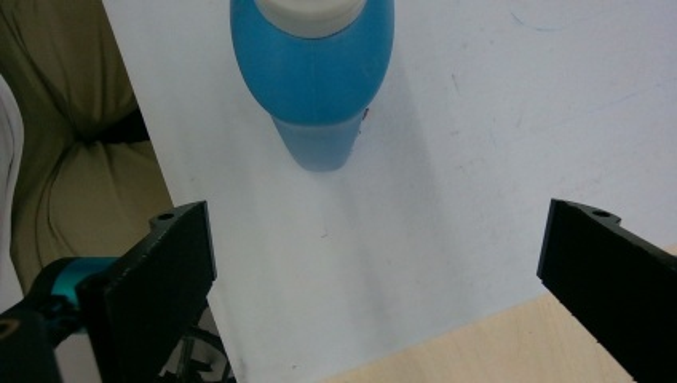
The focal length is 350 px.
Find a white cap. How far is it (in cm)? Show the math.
Location: (312, 19)
Edge pixels: (267, 19), (353, 19)
Size in pixels = 353 - 267 = 86 px
True size ~ 2.4 cm
Distance = focal length * true size / size in pixels = 350 * 2.4 / 86 = 9.8 cm
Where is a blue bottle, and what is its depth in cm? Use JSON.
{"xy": [313, 45], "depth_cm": 10.1}
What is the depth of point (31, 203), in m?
0.35
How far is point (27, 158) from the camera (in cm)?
35.6
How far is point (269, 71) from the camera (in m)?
0.11
